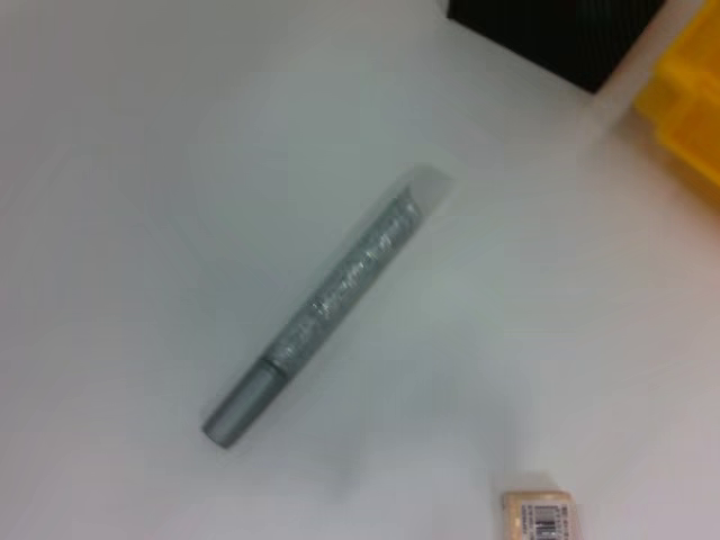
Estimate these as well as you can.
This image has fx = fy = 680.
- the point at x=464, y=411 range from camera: 9.8in
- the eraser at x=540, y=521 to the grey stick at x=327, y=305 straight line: 4.1in
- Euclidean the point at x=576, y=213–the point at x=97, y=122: 7.6in
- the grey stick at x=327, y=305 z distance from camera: 9.7in
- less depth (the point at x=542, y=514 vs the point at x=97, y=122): The point at x=542, y=514
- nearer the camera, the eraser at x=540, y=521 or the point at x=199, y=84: The eraser at x=540, y=521
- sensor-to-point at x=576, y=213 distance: 10.6in
